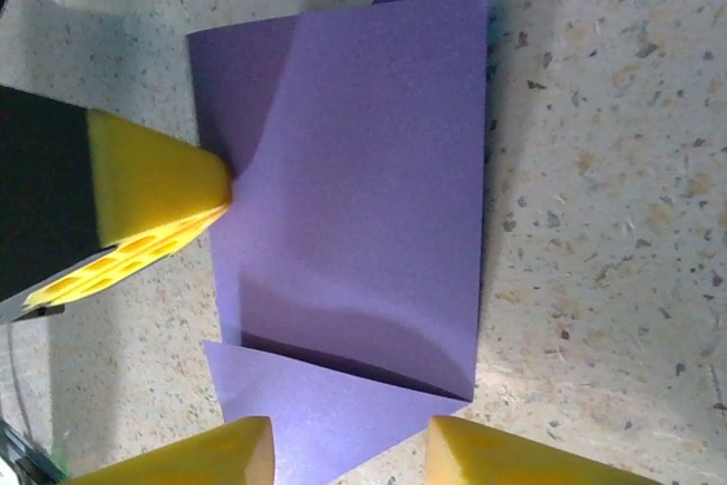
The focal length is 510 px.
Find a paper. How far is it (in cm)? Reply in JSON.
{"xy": [344, 114], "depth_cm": 13.0}
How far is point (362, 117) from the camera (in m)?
0.127
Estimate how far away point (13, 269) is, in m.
0.121
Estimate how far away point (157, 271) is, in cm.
23.4
